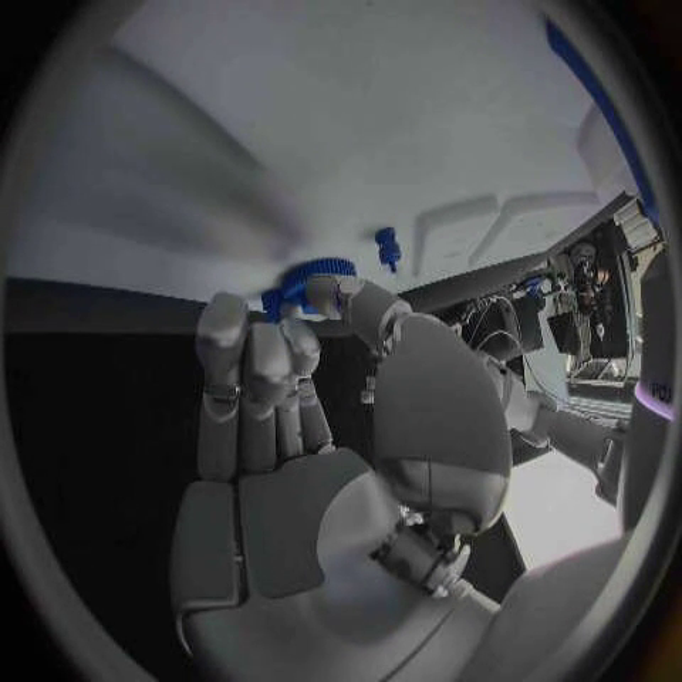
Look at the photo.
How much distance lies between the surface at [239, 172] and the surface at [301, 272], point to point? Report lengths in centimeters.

7.6 centimeters.

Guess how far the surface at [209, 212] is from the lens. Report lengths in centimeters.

6.1 centimeters.

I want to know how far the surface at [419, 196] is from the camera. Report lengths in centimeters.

8.2 centimeters.

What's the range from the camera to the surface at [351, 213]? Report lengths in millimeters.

89 millimeters.

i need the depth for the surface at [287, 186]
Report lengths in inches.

2.5 inches.

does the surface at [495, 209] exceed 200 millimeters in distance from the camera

Nope.

